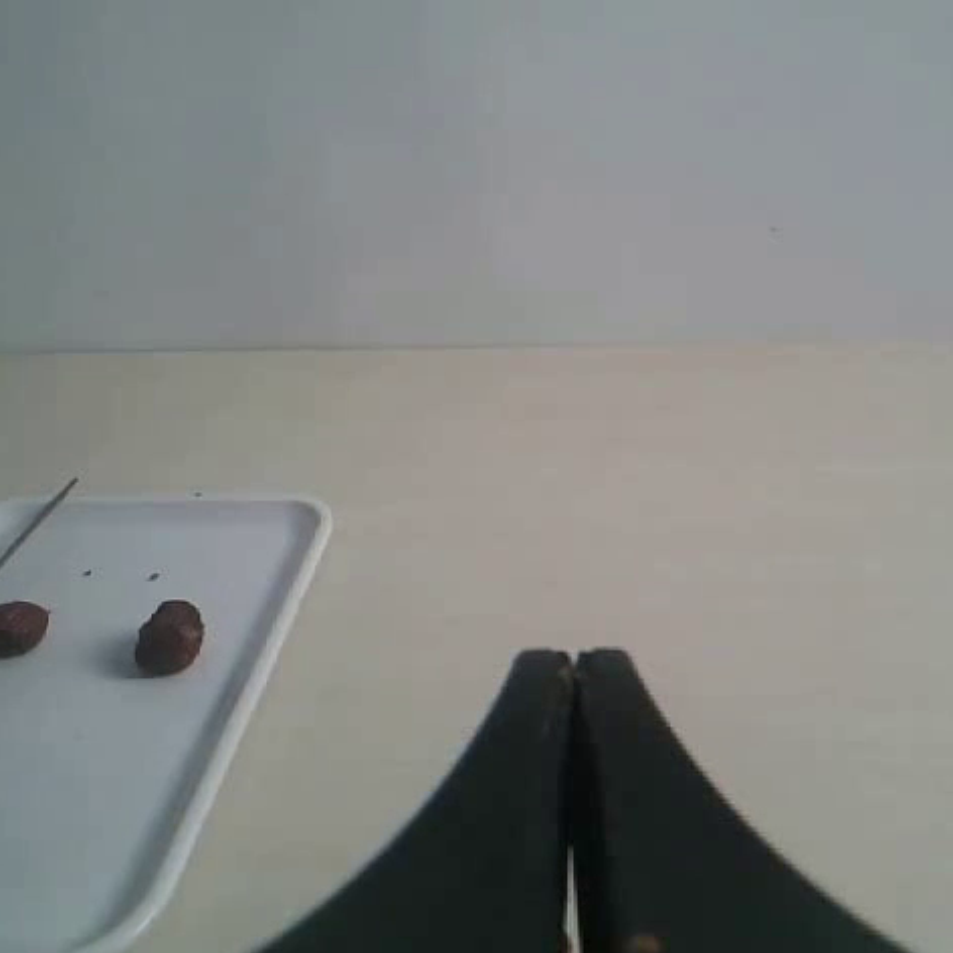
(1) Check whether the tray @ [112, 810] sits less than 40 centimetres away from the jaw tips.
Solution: Yes
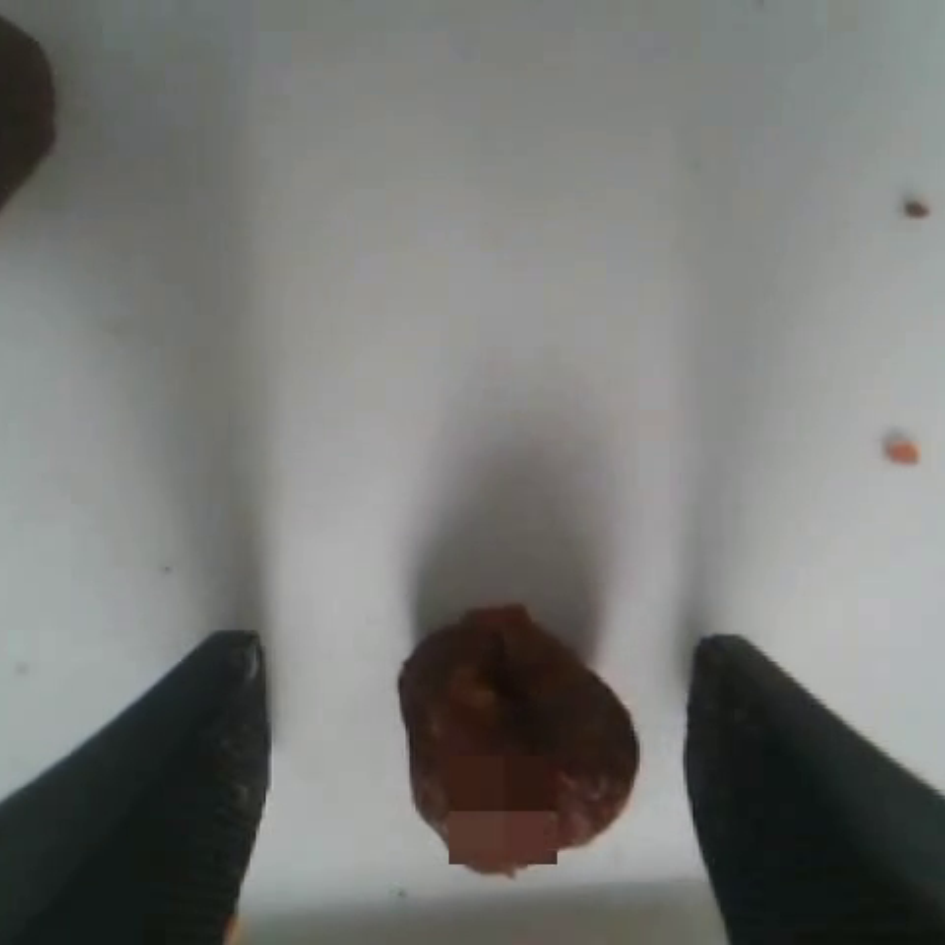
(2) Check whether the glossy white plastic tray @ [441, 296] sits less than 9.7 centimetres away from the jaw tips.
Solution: Yes
